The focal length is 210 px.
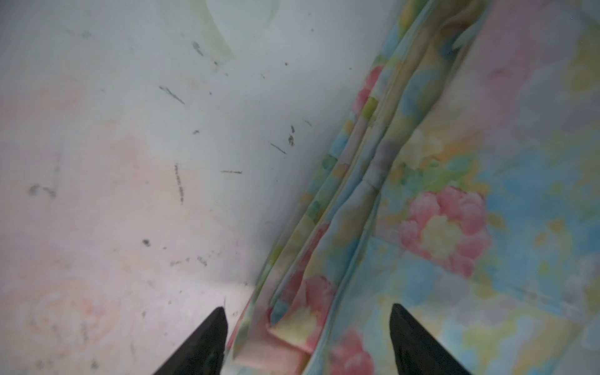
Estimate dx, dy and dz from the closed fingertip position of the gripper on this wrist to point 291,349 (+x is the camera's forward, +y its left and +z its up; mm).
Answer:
(9, 5, -20)

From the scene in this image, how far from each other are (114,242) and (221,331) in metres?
0.062

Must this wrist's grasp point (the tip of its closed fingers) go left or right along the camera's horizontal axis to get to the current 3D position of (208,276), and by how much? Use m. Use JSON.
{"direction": "left", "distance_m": 0.048}

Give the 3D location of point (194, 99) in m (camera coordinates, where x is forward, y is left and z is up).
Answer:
(0.094, 0.049, 0.040)

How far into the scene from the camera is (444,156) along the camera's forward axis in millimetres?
101

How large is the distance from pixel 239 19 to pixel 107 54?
5.5 cm

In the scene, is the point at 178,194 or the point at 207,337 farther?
the point at 178,194

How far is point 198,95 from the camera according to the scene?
0.094 m

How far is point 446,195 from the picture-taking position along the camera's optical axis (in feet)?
0.338

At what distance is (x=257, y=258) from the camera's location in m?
0.110

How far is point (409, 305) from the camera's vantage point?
10.3cm

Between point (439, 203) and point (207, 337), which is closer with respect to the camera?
point (207, 337)

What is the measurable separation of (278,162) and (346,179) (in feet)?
0.111

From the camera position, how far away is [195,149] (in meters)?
0.097

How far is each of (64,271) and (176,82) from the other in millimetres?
93

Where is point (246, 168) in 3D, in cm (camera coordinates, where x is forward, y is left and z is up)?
(10.2, 2.8, 1.2)

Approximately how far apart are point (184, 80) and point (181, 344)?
12.1 centimetres

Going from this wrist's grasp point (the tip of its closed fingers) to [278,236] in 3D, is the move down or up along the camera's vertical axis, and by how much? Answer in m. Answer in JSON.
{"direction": "up", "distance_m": 0.030}

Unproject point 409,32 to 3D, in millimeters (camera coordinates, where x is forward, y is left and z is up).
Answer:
(99, -49, 71)

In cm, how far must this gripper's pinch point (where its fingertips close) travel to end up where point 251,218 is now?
4.8

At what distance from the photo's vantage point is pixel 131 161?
0.093 metres

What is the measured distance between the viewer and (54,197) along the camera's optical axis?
0.090 m

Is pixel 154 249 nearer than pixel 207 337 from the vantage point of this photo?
No

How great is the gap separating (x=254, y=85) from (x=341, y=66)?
43mm

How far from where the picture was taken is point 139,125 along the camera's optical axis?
0.300 ft
